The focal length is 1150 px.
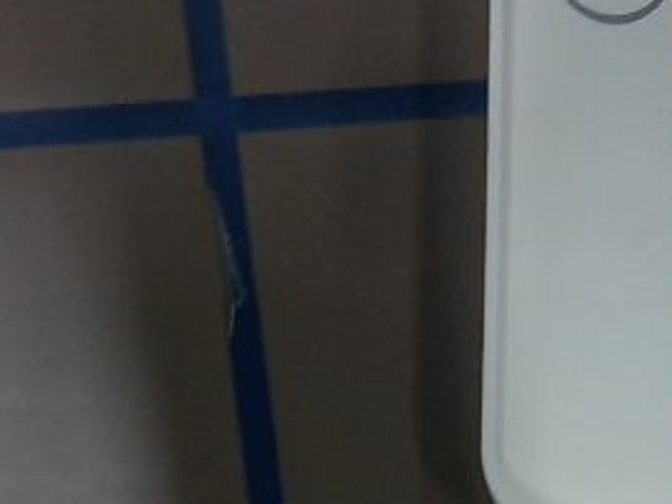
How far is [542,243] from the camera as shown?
322mm

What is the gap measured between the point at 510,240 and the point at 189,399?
0.10 meters

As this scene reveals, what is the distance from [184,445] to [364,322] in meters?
0.06

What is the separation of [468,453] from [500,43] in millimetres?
118

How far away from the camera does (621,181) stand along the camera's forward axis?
32.1 cm

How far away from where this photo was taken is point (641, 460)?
332mm

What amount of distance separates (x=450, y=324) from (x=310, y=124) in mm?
69

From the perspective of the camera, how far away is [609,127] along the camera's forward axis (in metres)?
0.32

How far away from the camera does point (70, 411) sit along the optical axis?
1.068 feet

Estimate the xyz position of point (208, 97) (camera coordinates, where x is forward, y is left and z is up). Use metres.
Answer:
(0.315, 0.034, 0.042)

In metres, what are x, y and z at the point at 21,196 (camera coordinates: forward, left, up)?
(0.317, 0.084, 0.015)

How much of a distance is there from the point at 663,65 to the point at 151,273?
0.15 metres

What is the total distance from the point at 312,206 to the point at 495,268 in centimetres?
5.4

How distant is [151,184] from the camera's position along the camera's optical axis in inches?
12.52

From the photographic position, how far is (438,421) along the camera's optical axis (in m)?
0.33

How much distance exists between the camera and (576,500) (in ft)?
1.08

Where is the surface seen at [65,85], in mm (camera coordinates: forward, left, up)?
(313, 71, 44)

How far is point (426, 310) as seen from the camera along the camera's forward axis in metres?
0.33
